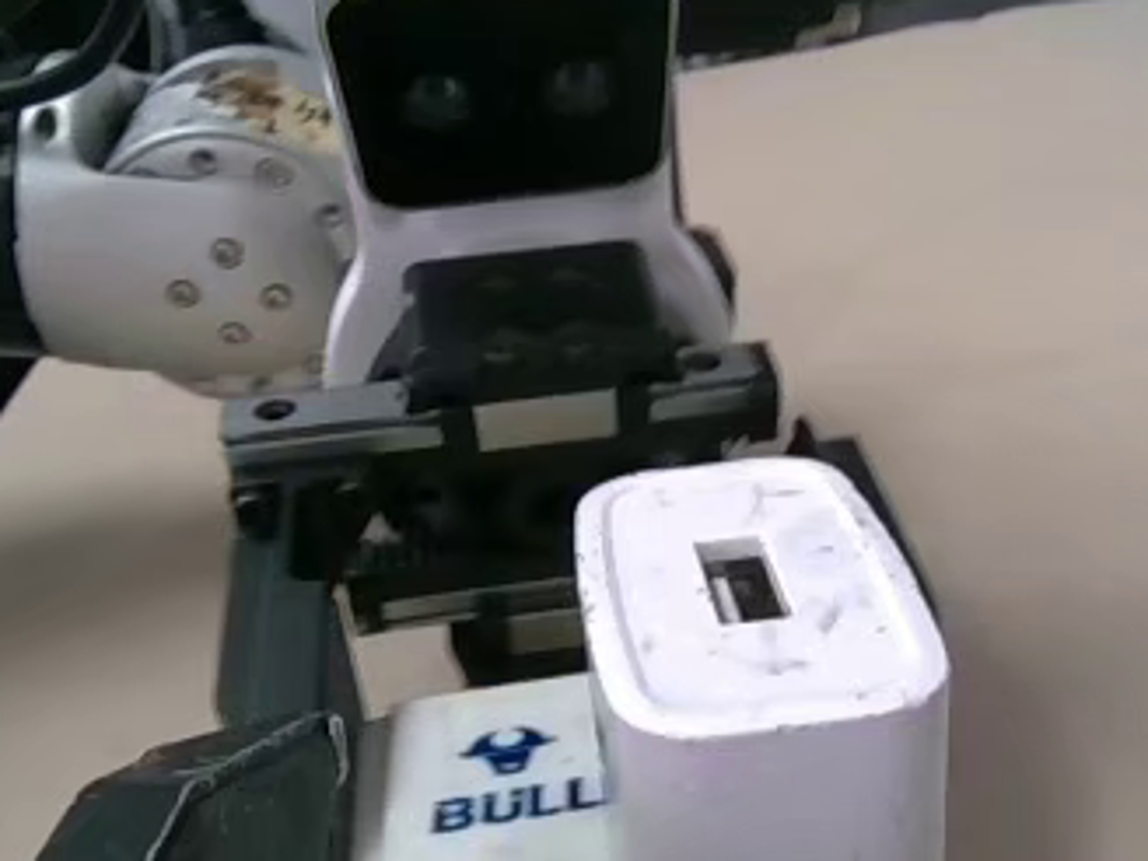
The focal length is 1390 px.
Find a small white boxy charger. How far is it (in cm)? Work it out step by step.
Pixel: (761, 631)
Edges: (620, 848), (943, 811)
Size in the image = √((943 - 620)² + (848 - 811)²) = 325 px
Physical size ≈ 2.3 cm
Depth = focal length · physical size / size in the image = 1390 · 2.3 / 325 = 9.8 cm
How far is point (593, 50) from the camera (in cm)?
16.3
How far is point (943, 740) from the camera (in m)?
0.095
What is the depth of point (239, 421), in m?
0.182
